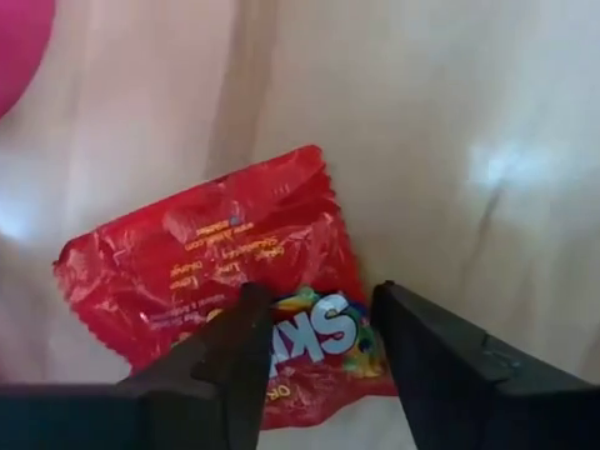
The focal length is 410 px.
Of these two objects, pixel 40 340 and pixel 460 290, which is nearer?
pixel 460 290

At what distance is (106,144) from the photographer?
0.116 m

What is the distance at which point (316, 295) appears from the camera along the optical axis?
100 millimetres

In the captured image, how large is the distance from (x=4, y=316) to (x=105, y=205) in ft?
0.191

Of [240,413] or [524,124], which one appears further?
[524,124]

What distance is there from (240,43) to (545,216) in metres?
0.086

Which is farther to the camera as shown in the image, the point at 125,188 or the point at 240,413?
the point at 125,188

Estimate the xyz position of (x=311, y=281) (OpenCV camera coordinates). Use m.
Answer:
(0.003, 0.014, 0.100)

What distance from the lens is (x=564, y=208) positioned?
0.095m

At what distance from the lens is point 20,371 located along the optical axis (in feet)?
0.447

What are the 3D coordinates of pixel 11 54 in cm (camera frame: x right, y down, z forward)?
(-7.9, -4.7, 10.8)

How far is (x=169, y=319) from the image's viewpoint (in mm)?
106

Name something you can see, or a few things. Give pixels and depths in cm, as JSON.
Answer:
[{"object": "red squarish candy packet", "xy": [216, 268], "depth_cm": 10.3}]

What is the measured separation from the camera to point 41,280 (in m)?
0.128

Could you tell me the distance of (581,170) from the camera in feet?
0.306

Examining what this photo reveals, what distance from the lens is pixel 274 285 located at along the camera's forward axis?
101 millimetres

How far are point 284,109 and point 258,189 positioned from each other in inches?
0.87

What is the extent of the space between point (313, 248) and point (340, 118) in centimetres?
3.3
